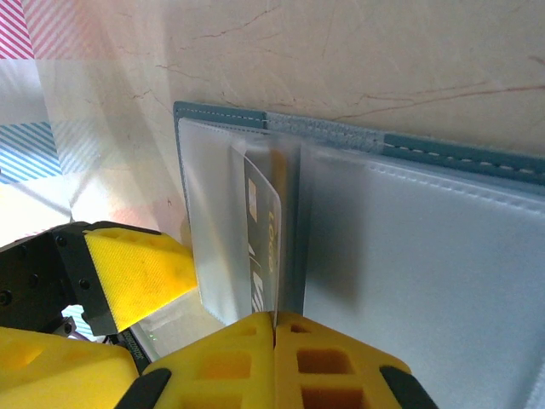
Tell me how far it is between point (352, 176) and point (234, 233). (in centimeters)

About 6.2 cm, straight-line.

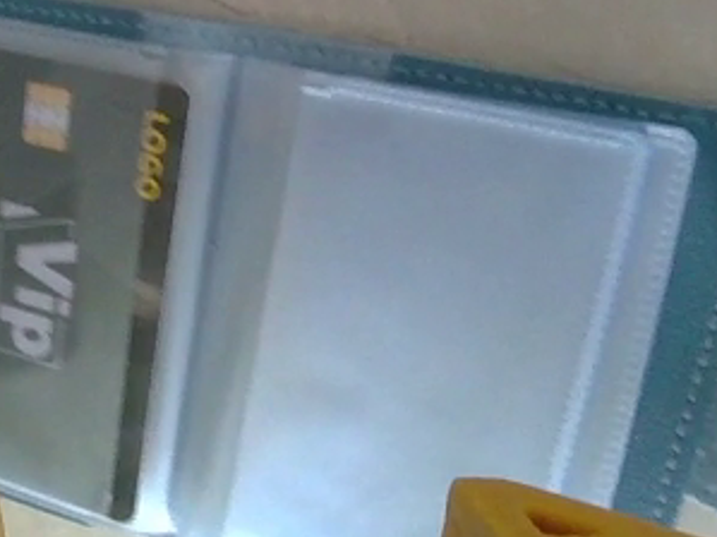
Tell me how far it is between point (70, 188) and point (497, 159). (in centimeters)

About 7.2 cm, straight-line.

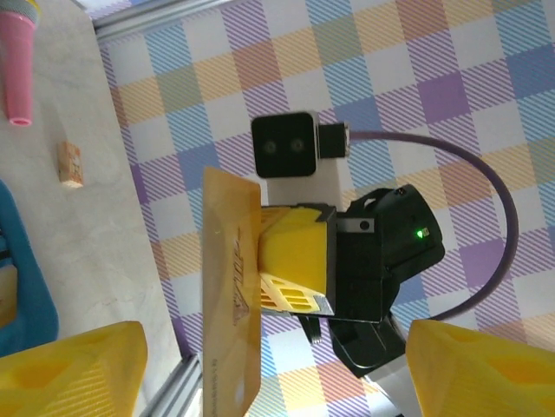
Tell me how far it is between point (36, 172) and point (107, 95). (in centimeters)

About 29.4 cm, straight-line.

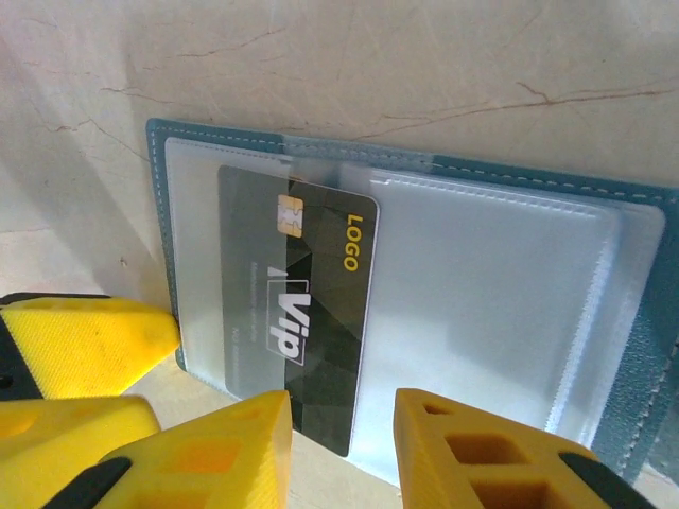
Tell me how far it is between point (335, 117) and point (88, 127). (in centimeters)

About 11.8 cm, straight-line.

